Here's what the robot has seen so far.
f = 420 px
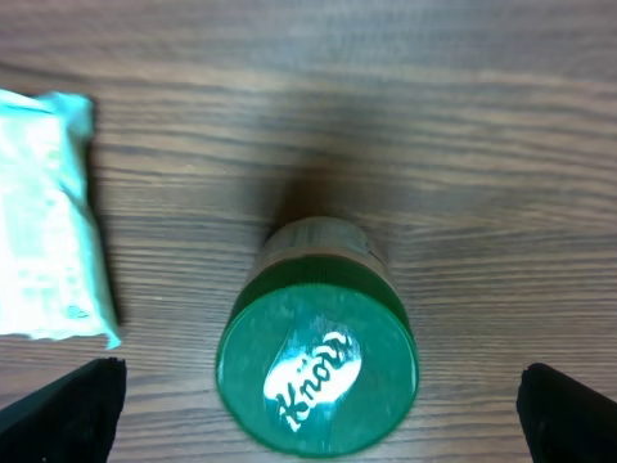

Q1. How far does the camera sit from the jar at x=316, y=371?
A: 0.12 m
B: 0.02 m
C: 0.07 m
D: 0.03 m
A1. A

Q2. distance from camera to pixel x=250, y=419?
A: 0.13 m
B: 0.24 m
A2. A

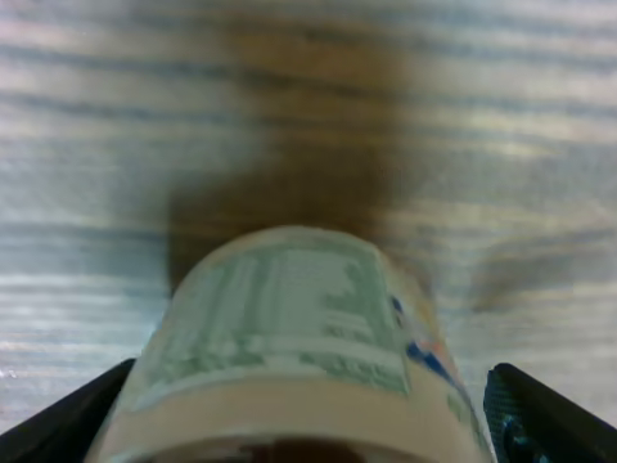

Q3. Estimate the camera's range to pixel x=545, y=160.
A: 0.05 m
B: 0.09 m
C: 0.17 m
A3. B

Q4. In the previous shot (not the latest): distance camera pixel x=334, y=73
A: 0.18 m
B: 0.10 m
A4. A

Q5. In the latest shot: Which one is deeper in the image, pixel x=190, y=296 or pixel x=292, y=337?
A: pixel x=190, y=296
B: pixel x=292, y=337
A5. A

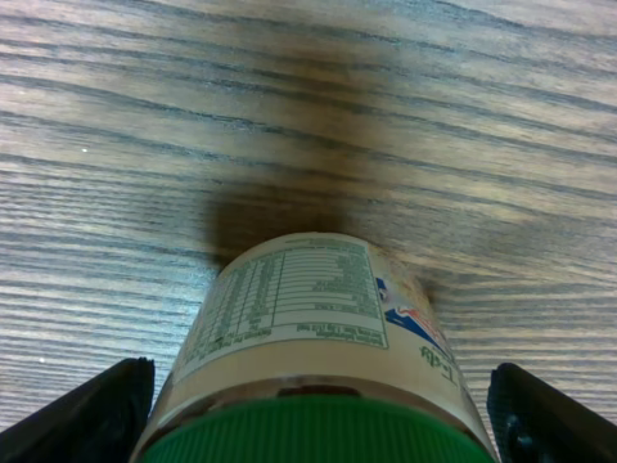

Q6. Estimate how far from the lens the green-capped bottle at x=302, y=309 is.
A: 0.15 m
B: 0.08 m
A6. B

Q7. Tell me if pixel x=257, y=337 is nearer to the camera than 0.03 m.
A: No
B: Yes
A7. A

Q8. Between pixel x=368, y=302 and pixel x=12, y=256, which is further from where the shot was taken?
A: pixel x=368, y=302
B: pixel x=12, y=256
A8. B

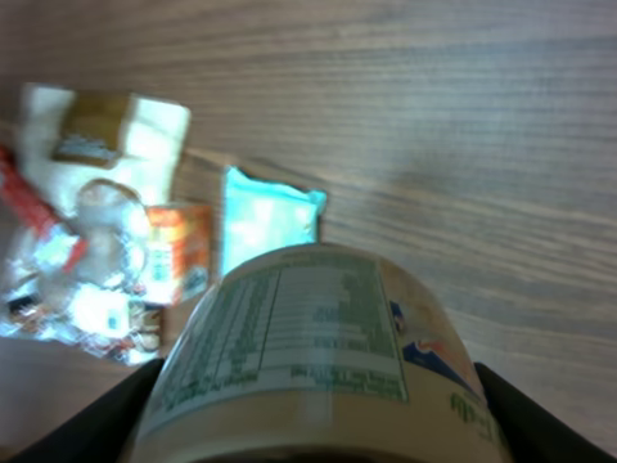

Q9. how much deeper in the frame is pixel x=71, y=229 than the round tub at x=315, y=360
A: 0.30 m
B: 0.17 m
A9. A

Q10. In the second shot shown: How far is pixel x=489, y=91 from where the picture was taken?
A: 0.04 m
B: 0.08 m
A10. B

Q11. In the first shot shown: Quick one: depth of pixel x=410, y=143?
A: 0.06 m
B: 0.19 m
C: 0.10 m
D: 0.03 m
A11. B

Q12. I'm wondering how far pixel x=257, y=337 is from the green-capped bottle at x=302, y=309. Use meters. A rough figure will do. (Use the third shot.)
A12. 0.01 m

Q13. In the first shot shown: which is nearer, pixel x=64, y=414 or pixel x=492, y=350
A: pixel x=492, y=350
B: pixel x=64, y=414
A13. B

